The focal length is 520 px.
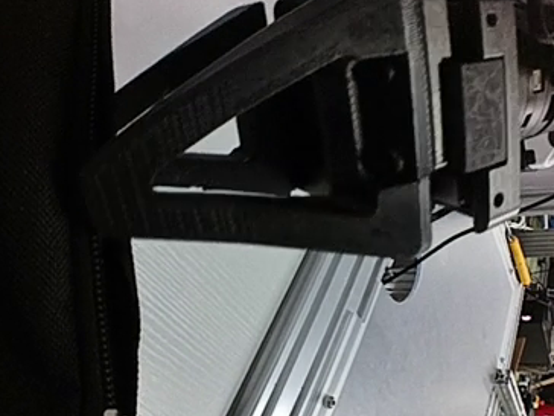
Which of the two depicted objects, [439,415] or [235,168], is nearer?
[235,168]

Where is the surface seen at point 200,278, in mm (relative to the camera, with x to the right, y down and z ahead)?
(-52, 47, 342)

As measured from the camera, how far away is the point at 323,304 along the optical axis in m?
0.428

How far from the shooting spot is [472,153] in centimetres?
11.2

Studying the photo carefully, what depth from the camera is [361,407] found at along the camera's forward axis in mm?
463

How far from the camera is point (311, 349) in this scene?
40.8cm

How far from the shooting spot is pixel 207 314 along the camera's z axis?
344 mm

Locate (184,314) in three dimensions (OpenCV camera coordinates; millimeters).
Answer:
(-60, 69, 329)

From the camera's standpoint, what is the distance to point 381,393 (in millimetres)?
496

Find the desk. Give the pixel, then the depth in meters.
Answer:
(197, 326), 0.336 meters

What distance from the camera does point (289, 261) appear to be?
417 mm

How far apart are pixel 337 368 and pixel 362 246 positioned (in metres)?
0.333

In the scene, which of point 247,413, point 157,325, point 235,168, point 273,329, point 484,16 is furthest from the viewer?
point 273,329

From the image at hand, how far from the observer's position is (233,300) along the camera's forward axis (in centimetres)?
36.4

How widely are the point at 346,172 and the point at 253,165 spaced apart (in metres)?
0.030

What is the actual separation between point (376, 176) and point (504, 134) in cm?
3.3

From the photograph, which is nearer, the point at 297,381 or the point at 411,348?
the point at 297,381

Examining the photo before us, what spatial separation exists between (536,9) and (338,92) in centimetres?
8.5
